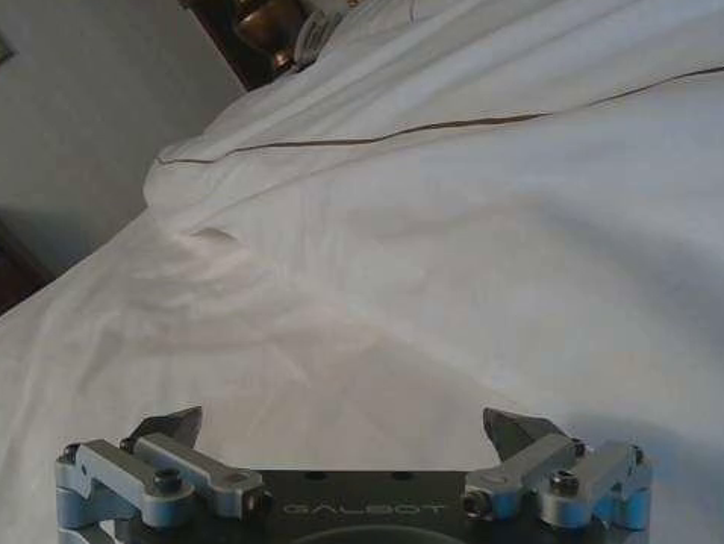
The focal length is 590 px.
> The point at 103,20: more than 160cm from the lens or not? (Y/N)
Y
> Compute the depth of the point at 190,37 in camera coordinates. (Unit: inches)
127.9in
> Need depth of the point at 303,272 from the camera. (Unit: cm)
46.6cm
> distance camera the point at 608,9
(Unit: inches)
14.4in
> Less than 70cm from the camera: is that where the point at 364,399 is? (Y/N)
Y
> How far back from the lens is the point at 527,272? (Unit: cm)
27.1cm
